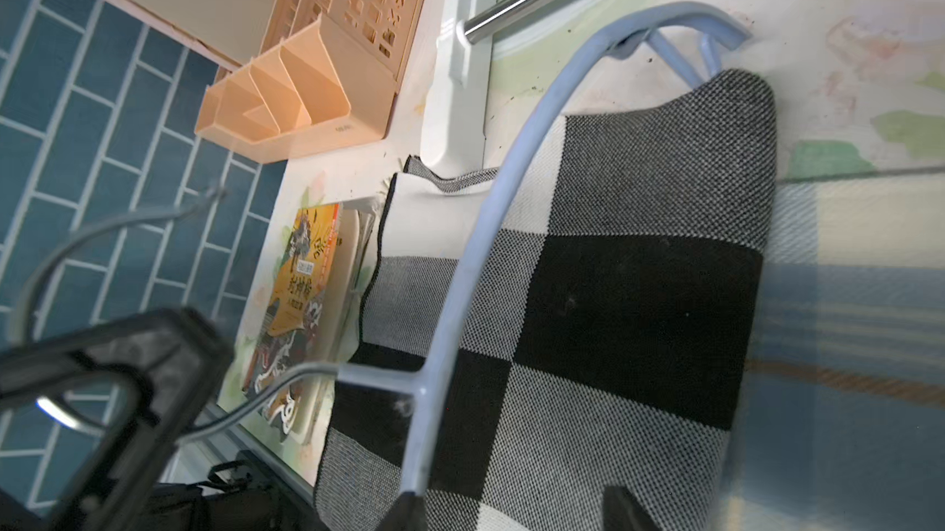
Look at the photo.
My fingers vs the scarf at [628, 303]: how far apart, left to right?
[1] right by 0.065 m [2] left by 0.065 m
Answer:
1
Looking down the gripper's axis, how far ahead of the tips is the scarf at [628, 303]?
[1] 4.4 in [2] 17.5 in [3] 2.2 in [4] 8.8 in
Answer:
1
